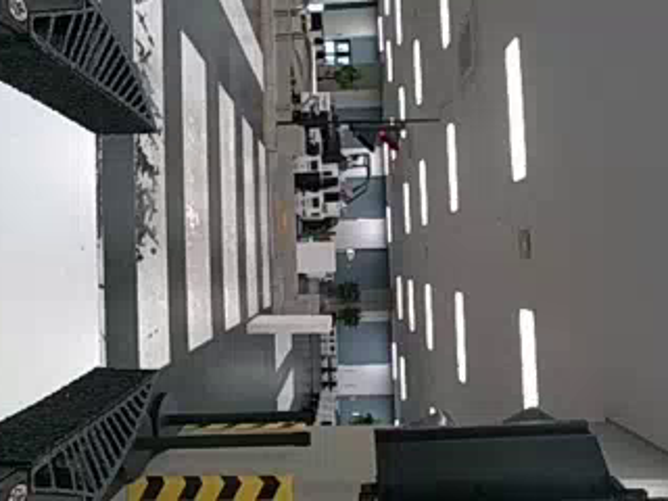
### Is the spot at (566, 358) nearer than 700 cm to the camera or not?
Yes

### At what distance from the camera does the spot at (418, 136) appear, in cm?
Roughly 876 cm

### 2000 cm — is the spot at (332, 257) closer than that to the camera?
Yes

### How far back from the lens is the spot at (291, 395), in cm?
Roughly 814 cm

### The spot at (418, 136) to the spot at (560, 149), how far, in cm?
Roughly 559 cm

